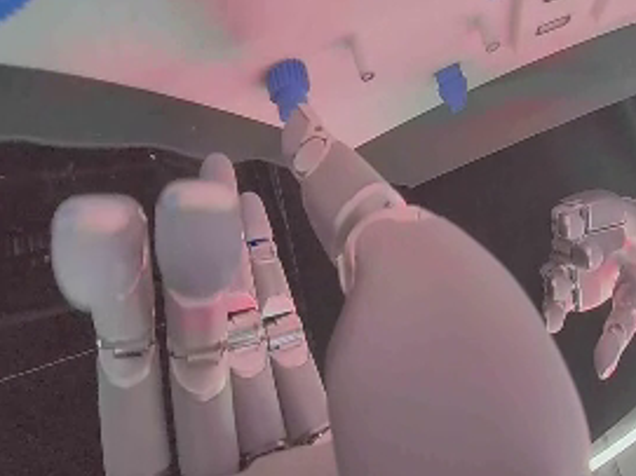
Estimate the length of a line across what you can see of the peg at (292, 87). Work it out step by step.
Real size ≈ 2.0 cm
Edge pixels: (270, 97), (308, 80)
Size in the image = √((308 - 270)² + (97 - 80)²) = 42 px
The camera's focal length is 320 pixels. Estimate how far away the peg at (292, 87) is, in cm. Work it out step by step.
Distance from the camera = focal length · real size / size in the image = 320 · 2.0 / 42 = 15.2 cm
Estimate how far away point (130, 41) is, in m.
0.091
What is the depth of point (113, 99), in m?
0.114
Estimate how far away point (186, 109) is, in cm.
14.9
